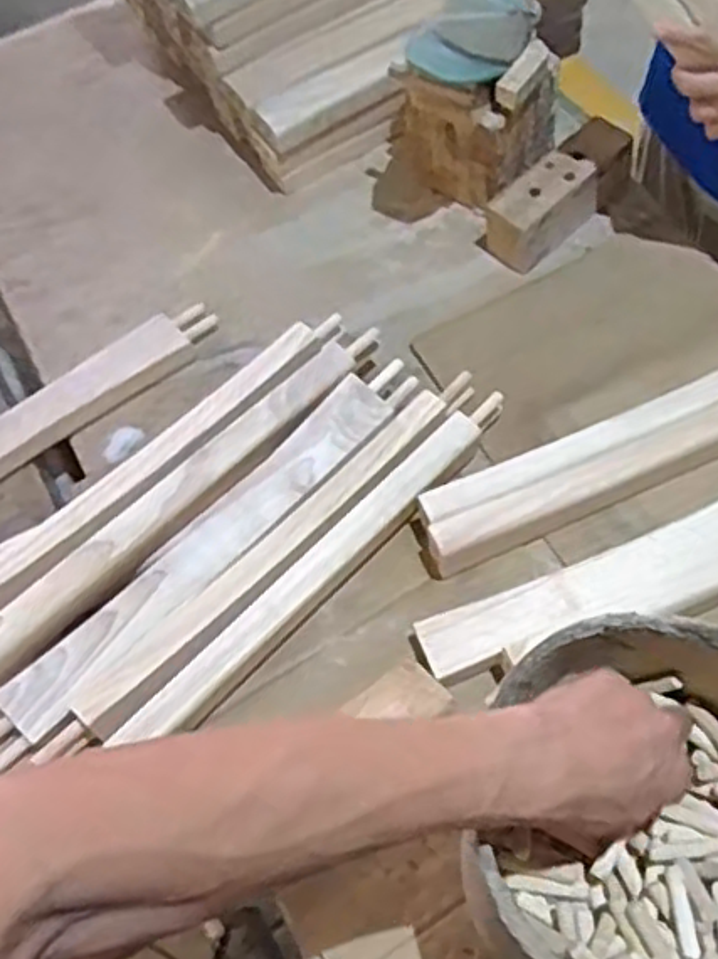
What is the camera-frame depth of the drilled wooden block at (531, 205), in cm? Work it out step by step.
Opposite edges: (491, 255), (593, 163)
Real size parallel to the image plane ~ 13.1 cm
Apparent size = sqrt((593 - 491)**2 + (255 - 163)**2) = 137 px
Focal length ~ 940 px
Distance from the camera = focal length * real size / apparent size = 940 * 13.1 / 137 = 89.9 cm
